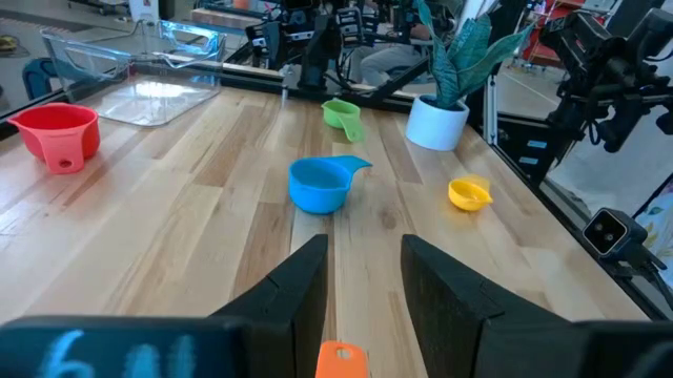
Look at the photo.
1. Does a leftward nudge carry the handle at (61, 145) toward the centre or away from the centre of the image?
away from the centre
2. From the wrist camera's view, on which side of the gripper, left or right, could another object sit while sharing the handle's side?
left
